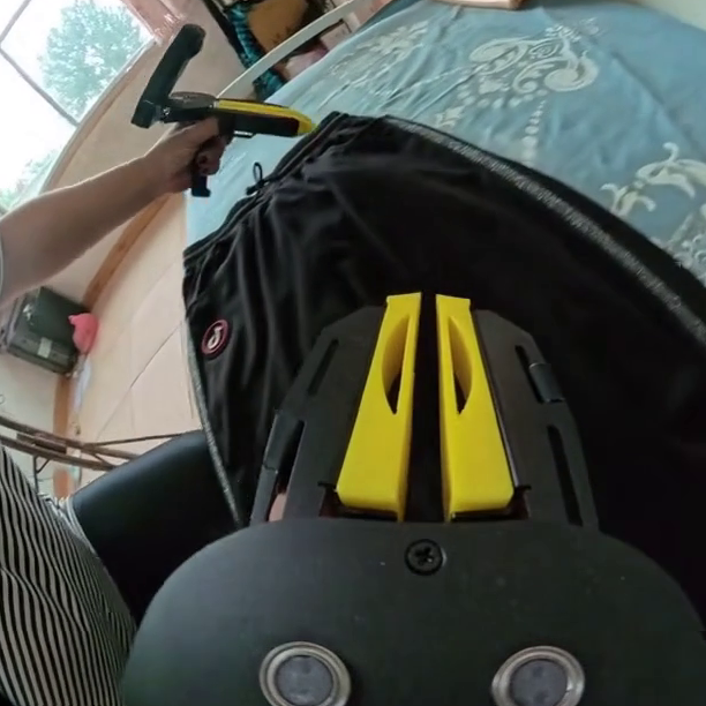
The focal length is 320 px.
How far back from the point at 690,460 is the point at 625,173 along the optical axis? 76 mm
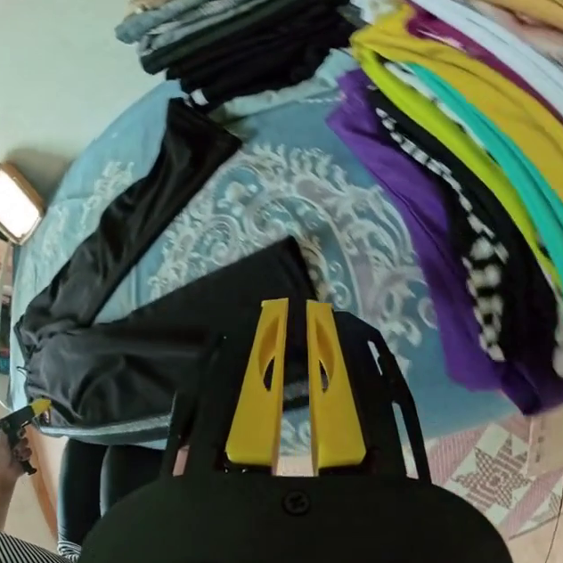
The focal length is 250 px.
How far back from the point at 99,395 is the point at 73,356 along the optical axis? 61 mm
